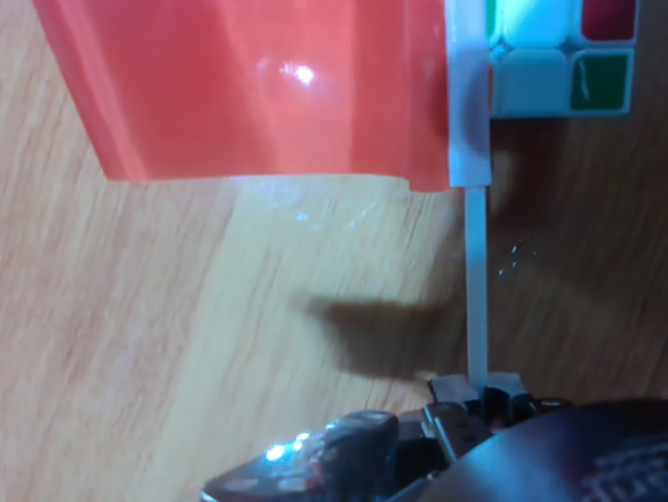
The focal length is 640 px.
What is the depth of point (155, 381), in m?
0.263
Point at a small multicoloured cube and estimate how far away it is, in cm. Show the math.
Location: (560, 30)
Edges: (492, 53), (633, 53)
Size in pixels = 633 - 492 = 141 px
True size ~ 3.8 cm
Depth = focal length * true size / size in pixels = 640 * 3.8 / 141 = 17.2 cm
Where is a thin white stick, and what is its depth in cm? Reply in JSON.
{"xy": [477, 254], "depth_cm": 19.1}
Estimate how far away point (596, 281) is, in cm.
25.2
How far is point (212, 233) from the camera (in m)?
0.247
